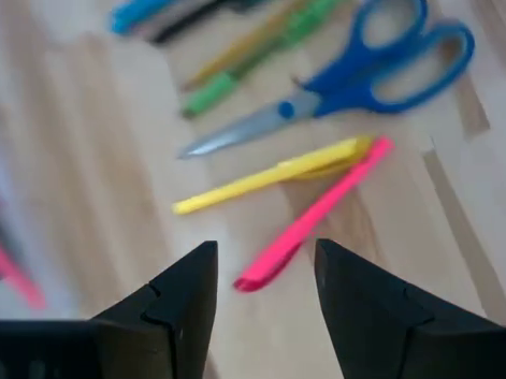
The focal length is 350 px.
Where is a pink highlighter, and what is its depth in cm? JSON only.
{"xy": [313, 215], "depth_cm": 22.7}
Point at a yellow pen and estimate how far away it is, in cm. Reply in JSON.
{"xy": [273, 175], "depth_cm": 23.0}
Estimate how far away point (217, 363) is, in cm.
24.3
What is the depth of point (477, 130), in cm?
21.6
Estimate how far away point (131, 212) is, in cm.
25.4
